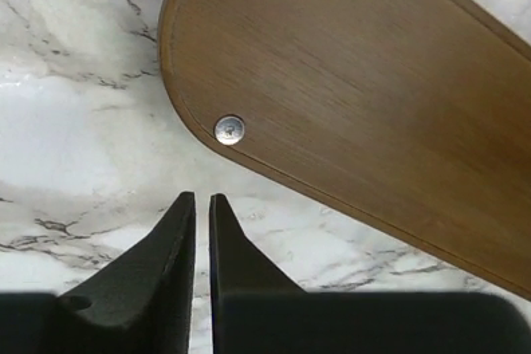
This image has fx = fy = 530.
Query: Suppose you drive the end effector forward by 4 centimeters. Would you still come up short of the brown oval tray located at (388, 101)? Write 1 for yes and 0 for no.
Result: 1
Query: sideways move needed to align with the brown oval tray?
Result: Right: 7.2 centimeters.
